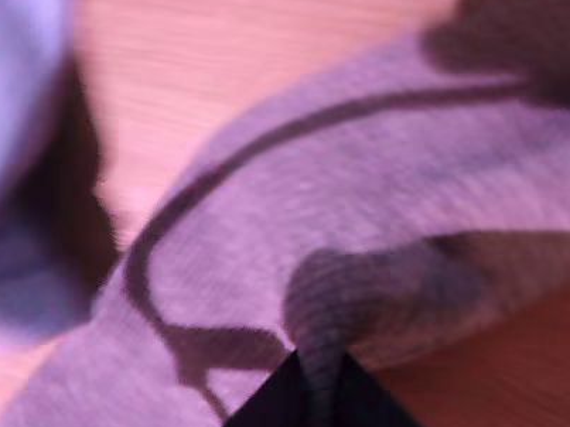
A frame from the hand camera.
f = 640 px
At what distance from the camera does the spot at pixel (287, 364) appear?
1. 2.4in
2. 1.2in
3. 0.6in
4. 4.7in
4
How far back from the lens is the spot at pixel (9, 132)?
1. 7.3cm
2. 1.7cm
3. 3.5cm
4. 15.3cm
4
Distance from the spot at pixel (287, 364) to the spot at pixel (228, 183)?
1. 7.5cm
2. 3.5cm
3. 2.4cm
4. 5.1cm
4
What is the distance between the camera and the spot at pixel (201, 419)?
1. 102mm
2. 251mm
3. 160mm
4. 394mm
3
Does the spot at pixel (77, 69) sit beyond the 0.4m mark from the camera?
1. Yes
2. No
2
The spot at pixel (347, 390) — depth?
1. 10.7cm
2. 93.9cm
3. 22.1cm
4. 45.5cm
1
